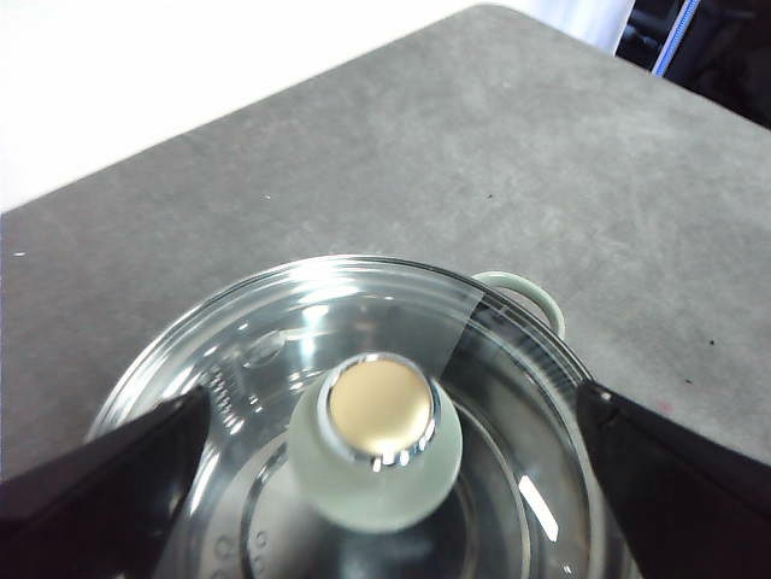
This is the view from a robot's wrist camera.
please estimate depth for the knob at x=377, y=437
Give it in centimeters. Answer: 19.7 centimeters
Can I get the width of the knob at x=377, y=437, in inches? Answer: 2.5 inches
